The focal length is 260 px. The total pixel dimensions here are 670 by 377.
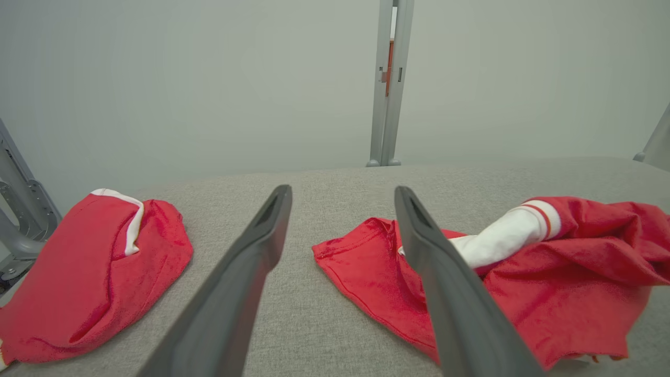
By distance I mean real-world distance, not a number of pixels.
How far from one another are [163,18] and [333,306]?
0.690m

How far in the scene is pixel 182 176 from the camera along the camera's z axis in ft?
2.425

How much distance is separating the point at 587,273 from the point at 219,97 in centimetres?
72.6

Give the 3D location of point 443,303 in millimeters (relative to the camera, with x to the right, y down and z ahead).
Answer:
(28, 32, 65)

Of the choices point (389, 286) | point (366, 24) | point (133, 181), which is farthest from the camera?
point (133, 181)

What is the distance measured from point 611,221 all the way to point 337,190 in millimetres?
284

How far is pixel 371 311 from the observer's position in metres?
0.208

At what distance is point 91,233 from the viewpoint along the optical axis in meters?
0.240

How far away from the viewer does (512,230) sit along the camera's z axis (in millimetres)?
191

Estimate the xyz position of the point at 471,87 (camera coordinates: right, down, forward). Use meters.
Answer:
(0.379, -0.258, 0.701)

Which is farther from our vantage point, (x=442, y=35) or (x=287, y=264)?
(x=442, y=35)

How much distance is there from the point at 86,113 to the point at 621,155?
1685 mm

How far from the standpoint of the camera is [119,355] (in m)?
0.186

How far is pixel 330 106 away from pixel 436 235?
0.647 metres

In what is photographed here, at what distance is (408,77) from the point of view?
2.211 feet

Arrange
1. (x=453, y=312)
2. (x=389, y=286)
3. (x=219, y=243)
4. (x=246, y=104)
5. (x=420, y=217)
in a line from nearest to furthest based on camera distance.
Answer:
(x=453, y=312), (x=420, y=217), (x=389, y=286), (x=219, y=243), (x=246, y=104)

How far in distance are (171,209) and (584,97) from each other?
109.2 cm

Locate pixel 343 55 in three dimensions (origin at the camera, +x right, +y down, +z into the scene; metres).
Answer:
(0.021, -0.309, 0.632)

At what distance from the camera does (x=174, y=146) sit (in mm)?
696

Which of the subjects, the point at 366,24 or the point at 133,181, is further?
the point at 133,181

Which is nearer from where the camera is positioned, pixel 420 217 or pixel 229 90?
pixel 420 217

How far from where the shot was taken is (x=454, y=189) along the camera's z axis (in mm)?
379

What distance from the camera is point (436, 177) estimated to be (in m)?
0.416
